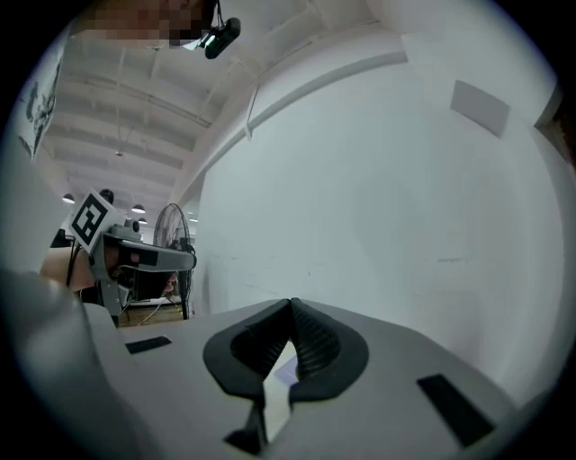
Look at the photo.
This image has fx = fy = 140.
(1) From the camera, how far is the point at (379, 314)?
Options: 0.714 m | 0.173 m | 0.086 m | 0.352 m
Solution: 0.352 m
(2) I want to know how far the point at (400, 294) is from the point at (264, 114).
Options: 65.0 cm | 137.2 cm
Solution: 137.2 cm
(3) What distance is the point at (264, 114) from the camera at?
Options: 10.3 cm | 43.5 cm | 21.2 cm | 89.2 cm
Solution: 89.2 cm
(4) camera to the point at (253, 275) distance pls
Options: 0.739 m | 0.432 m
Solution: 0.739 m
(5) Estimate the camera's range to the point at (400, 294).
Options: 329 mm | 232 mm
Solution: 329 mm
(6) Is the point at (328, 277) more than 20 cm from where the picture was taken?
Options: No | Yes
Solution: Yes
